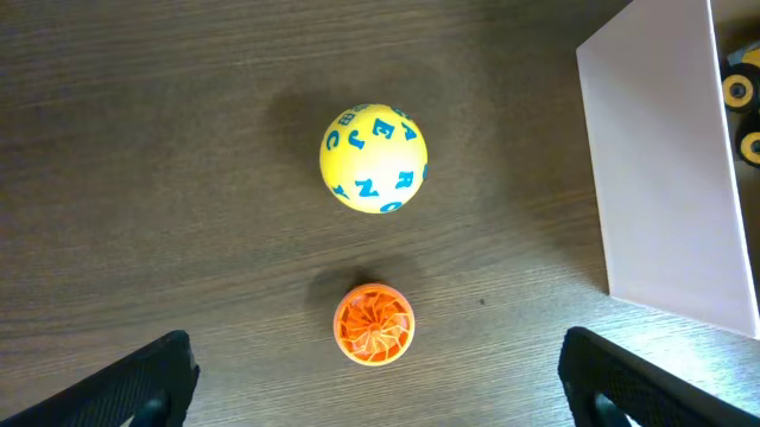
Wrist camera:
You're looking through the wrist camera. How would you move to aim straight at the yellow ball?
Move the gripper 0.4cm to the left and 1.0cm up.
if the hand moves 9cm straight ahead, does it still fall short of the orange toy
yes
The orange toy, left or right of the fingertips, and how much?
It's 0.4cm to the left.
